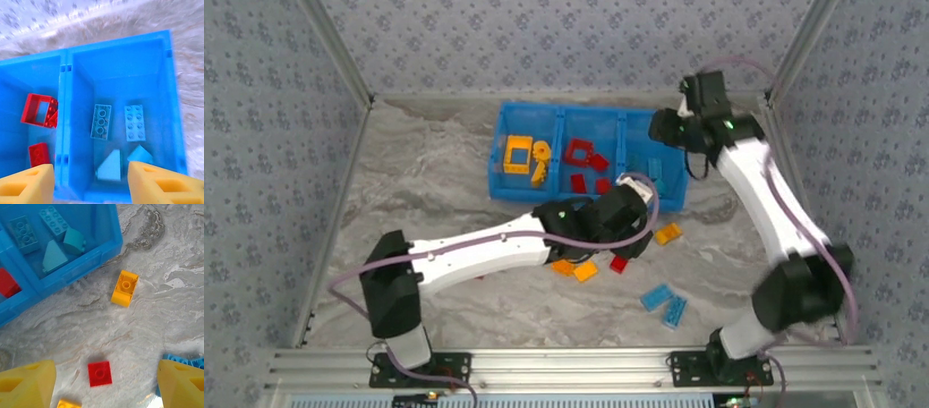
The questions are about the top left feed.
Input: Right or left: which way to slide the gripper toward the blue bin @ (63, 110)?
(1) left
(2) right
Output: 1
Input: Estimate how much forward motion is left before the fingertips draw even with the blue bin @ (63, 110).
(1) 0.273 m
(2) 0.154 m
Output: 2
